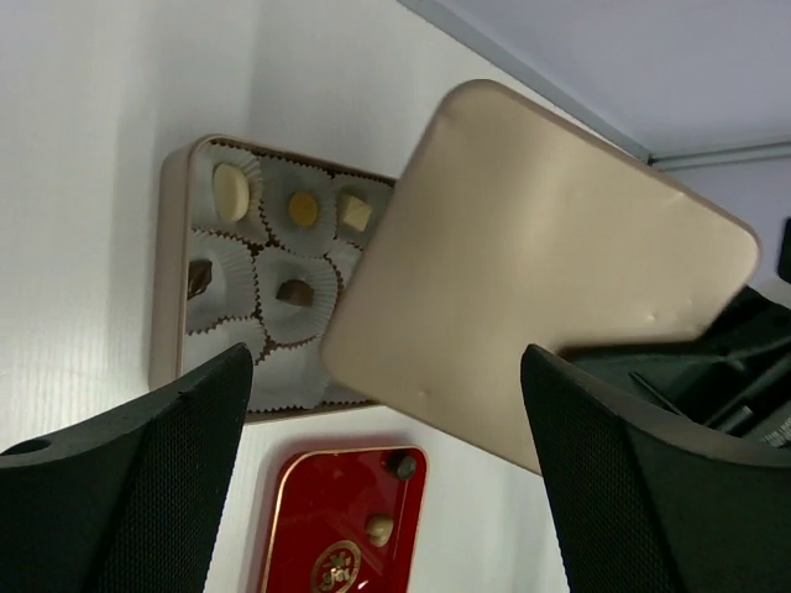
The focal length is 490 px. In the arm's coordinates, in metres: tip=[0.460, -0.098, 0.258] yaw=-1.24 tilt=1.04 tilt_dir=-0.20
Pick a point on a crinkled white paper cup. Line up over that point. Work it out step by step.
Crinkled white paper cup: at (266, 264)
Going straight down, the gripper lands at: (179, 320)
Gap right in the picture ≈ 0.066 m
Gap up in the picture ≈ 0.035 m
Picture right, in the arm's axes = (cos(yaw), sin(yaw)) = (cos(-1.24), sin(-1.24)) = (0.325, -0.946)
Picture up, in the arm's axes = (-sin(yaw), cos(yaw)) = (0.946, 0.325)
Move = gap right × picture right + gap up × picture up = 0.066 × (0.325, -0.946) + 0.035 × (0.946, 0.325) = (0.055, -0.051) m
Target = tip + move = (0.460, -0.098) + (0.055, -0.051) = (0.515, -0.149) m
Length of the move = √(0.055² + (-0.051)²) = 0.075 m
Already lined up (within 0.02 m)? 0.075 ≥ 0.02, so no
